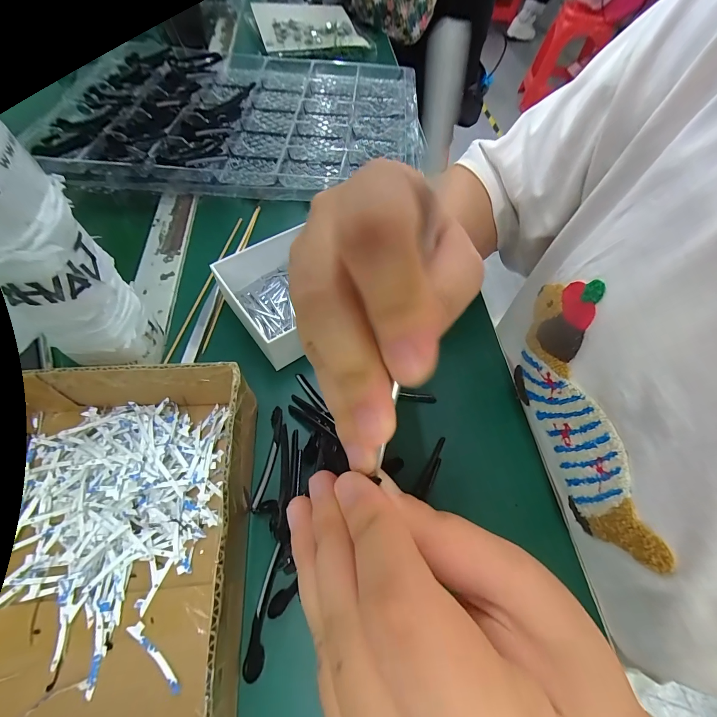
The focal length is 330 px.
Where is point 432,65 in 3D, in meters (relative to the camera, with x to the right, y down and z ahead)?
(0.167, -0.658, 0.744)

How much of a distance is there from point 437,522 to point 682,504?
137 millimetres

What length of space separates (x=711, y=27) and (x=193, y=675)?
0.404m

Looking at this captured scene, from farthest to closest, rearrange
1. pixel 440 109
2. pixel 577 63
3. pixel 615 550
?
pixel 577 63 → pixel 440 109 → pixel 615 550

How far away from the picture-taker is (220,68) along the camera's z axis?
476 mm

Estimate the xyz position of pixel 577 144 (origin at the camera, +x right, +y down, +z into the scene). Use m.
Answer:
(0.138, -0.134, 0.209)

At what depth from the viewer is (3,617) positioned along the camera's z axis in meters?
0.184

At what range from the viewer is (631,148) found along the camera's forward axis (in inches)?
7.22

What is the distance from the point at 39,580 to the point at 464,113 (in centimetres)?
123.0

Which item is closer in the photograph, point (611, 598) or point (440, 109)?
point (611, 598)

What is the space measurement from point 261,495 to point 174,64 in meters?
0.604

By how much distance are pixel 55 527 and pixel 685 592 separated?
343mm

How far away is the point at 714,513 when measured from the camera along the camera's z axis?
5.56 inches

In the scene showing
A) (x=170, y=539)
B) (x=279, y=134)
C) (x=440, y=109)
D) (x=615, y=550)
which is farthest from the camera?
(x=440, y=109)

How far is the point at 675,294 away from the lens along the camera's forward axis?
0.163 m

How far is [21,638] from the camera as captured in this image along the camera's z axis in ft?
0.592

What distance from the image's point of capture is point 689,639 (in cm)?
15.5

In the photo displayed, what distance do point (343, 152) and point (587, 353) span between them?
0.330 metres

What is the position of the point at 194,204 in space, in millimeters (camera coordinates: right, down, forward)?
(-184, -173, 373)

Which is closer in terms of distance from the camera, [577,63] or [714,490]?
[714,490]

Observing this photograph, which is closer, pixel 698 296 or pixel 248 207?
pixel 698 296

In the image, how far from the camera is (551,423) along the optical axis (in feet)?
0.787

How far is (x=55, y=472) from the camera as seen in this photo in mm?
217
